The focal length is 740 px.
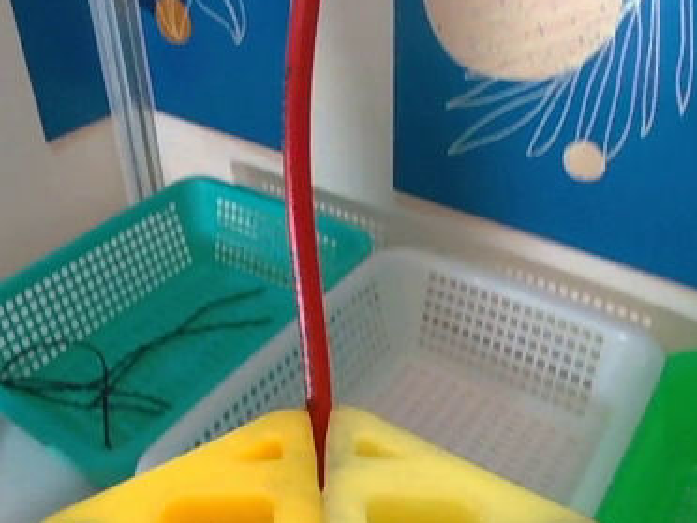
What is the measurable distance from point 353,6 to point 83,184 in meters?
0.461

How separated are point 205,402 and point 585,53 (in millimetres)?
393

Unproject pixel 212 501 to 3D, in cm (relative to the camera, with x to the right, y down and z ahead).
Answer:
(-1.3, 2.3, 7.4)

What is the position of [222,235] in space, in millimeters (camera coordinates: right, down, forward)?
(-146, -31, 845)

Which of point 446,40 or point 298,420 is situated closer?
point 298,420

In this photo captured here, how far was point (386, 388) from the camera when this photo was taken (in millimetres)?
698

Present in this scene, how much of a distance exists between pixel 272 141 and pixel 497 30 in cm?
32.0

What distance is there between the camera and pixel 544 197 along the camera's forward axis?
65.7cm

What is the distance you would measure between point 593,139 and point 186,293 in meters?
0.459

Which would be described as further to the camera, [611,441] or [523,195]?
[523,195]

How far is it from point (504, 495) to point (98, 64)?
3.033ft

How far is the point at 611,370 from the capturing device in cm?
62.3

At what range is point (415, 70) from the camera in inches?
26.49

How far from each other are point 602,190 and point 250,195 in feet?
1.193

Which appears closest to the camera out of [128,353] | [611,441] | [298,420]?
[298,420]

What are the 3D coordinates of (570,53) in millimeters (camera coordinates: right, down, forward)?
(175, -165, 577)

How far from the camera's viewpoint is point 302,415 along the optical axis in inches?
3.57

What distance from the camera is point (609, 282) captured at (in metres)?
0.660

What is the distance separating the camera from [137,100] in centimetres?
93.0

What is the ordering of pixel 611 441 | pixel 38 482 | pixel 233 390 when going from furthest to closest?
pixel 38 482 → pixel 233 390 → pixel 611 441

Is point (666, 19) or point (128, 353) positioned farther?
point (128, 353)

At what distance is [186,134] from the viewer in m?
0.932

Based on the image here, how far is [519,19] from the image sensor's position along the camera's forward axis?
0.587m
